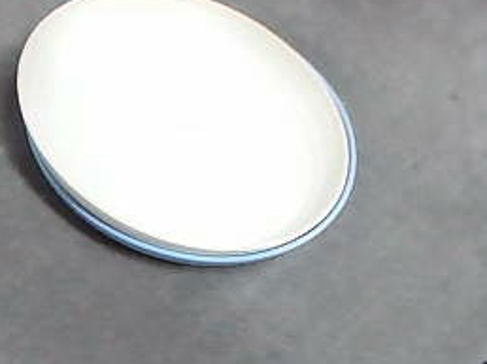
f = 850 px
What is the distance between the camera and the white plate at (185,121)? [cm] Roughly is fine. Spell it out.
fifty-two centimetres

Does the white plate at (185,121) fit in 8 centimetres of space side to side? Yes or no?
no

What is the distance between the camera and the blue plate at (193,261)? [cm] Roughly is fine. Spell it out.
forty-six centimetres

